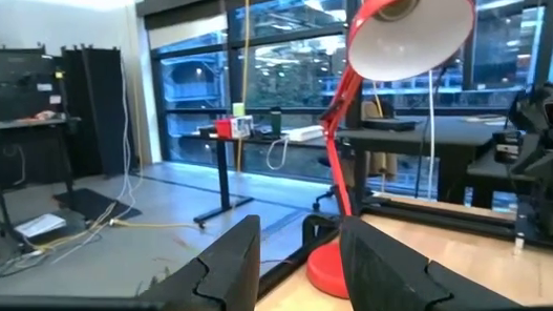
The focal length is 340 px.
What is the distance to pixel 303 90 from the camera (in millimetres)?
3805

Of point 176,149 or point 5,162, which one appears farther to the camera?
point 176,149

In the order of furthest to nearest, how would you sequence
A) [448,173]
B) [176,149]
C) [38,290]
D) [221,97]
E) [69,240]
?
1. [176,149]
2. [221,97]
3. [69,240]
4. [38,290]
5. [448,173]

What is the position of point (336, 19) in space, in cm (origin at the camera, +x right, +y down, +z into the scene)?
(59.9, -137.5, 354.2)

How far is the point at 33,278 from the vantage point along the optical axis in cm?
210.6

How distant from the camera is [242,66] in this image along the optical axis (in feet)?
13.678

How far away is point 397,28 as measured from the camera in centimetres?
37.8

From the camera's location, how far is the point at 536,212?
2.192 ft

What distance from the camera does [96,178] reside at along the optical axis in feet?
15.286

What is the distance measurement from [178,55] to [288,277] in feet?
15.293

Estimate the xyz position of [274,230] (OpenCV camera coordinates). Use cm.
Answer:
(-2.1, 58.7, 263.3)

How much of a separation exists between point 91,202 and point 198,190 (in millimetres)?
1175

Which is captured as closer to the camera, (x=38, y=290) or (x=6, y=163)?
(x=38, y=290)

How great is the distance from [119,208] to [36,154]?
3.578ft

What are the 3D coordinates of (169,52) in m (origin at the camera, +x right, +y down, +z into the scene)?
(-1.519, -1.457, 4.794)

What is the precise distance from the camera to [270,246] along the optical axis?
2353 mm

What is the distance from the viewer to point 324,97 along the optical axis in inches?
145.01

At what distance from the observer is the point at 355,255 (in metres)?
0.086

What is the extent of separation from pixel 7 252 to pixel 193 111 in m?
2.785

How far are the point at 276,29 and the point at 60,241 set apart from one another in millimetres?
3009

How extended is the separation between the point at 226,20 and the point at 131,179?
7.862ft

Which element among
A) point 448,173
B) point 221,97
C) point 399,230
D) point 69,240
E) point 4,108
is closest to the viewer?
point 399,230

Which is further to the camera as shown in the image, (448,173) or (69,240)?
(69,240)
